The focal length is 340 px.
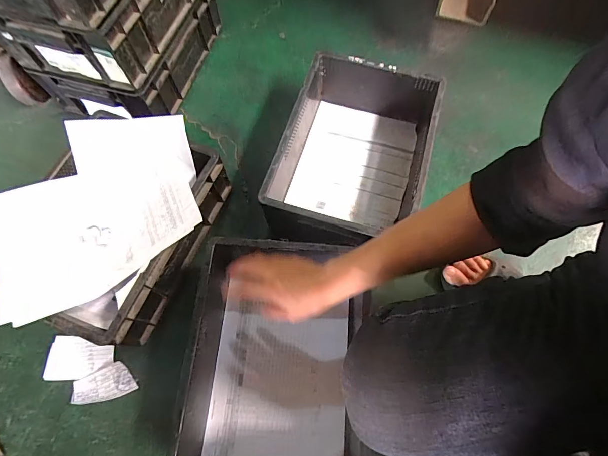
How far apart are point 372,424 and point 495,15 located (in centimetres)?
81.6

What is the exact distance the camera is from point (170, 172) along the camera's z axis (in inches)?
22.87

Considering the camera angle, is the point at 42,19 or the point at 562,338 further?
the point at 42,19

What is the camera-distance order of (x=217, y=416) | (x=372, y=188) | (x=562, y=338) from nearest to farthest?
1. (x=562, y=338)
2. (x=217, y=416)
3. (x=372, y=188)

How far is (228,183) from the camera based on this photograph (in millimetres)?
657

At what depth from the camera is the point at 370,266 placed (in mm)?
387

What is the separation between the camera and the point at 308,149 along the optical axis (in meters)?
0.695

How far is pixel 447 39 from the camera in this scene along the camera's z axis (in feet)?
2.604

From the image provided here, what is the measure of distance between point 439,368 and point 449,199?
0.593 ft

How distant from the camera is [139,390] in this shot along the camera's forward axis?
1.788 feet

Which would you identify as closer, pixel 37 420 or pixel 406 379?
pixel 406 379

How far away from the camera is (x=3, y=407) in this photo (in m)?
0.548

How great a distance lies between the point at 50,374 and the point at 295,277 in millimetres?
454

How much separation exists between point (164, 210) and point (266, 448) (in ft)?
1.300

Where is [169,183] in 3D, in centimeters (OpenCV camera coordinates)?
(-22.2, -7.3, 57.5)

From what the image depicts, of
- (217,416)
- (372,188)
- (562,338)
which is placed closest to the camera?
(562,338)

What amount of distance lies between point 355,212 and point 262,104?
1.092ft

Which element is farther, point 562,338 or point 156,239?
point 156,239

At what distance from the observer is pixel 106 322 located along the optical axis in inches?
20.90

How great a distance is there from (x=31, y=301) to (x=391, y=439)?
0.511 meters

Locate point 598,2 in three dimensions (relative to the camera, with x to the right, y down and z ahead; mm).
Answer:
(563, -429, 662)

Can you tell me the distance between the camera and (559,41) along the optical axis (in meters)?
0.706

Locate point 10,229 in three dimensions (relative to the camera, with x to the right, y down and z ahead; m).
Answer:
(-0.446, 0.003, 0.532)
